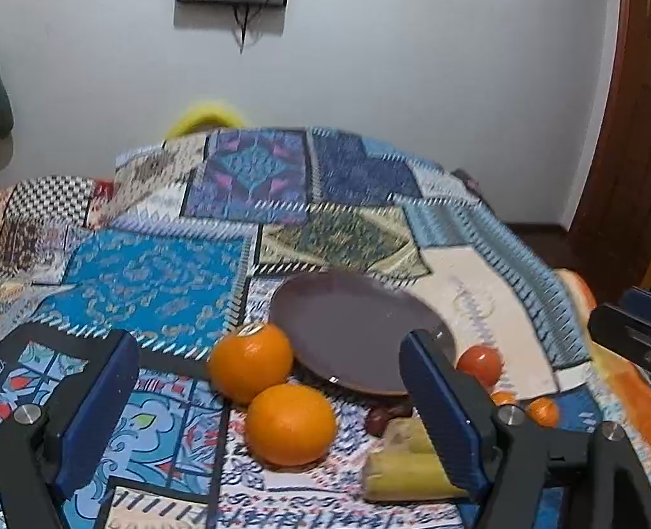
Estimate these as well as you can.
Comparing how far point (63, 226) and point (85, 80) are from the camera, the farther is point (85, 80).
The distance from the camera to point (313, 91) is 143.6 centimetres.
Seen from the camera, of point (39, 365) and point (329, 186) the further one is point (329, 186).
